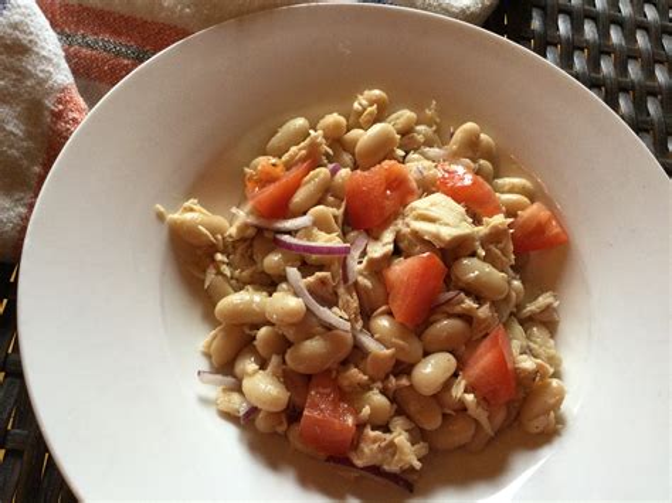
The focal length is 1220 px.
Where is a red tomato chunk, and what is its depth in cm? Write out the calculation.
Location: (414, 286)
Edges: (399, 320), (428, 252)
Size in the image = √((428 - 399)² + (320 - 252)²) = 74 px
Actual size ≈ 2.1 cm
Distance = focal length × actual size / size in the image = 1220 × 2.1 / 74 = 34.6 cm
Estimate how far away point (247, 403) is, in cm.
34.3
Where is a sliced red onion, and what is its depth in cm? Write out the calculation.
Location: (373, 472)
Edges: (326, 458), (413, 488)
Size in the image = √((413 - 326)² + (488 - 458)²) = 92 px
Actual size ≈ 2.6 cm
Distance = focal length × actual size / size in the image = 1220 × 2.6 / 92 = 34.5 cm
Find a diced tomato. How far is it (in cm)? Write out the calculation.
Location: (326, 417)
Edges: (319, 374), (333, 455)
Size in the image = √((333 - 319)² + (455 - 374)²) = 82 px
Actual size ≈ 2.3 cm
Distance = focal length × actual size / size in the image = 1220 × 2.3 / 82 = 34.2 cm
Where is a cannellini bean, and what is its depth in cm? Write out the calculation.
Location: (319, 352)
Edges: (287, 363), (352, 339)
Size in the image = √((352 - 287)² + (363 - 339)²) = 69 px
Actual size ≈ 1.9 cm
Distance = focal length × actual size / size in the image = 1220 × 1.9 / 69 = 33.6 cm
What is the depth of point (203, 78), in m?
0.36
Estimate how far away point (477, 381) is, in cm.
34.4
